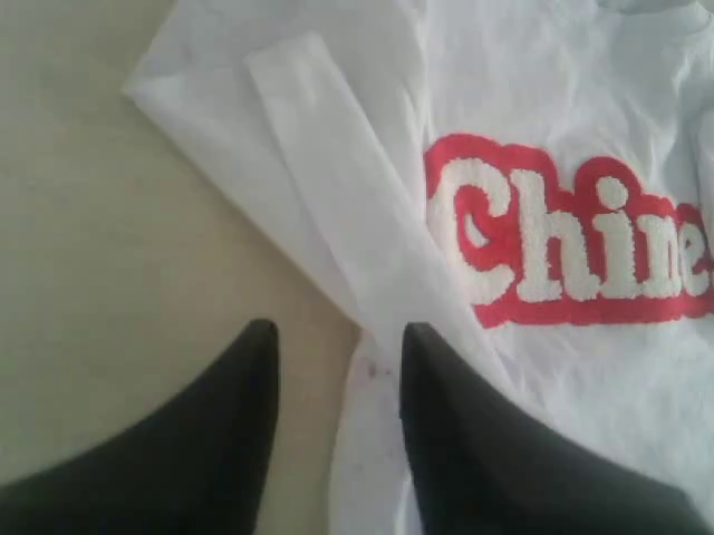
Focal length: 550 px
(1) Is the surface at x=351, y=293 nearer to the camera than the surface at x=659, y=120, or the other way round?
Solution: Between the surface at x=351, y=293 and the surface at x=659, y=120, the nearer to the camera turns out to be the surface at x=351, y=293.
(2) Is the surface at x=592, y=110 nearer to the camera than the surface at x=485, y=293, or the other way round?
Solution: Between the surface at x=592, y=110 and the surface at x=485, y=293, the nearer to the camera turns out to be the surface at x=485, y=293.
(3) Is the surface at x=666, y=245 nearer to the camera than the surface at x=144, y=221, or the other way round?
Solution: Between the surface at x=666, y=245 and the surface at x=144, y=221, the nearer to the camera turns out to be the surface at x=144, y=221.
(4) The surface at x=606, y=331 — depth?
Solution: The surface at x=606, y=331 lies at roughly 279 mm from the camera.
(5) Please give distance of the surface at x=666, y=245 from the surface at x=606, y=331.
Solution: The actual distance between the surface at x=666, y=245 and the surface at x=606, y=331 is close to 62 mm.
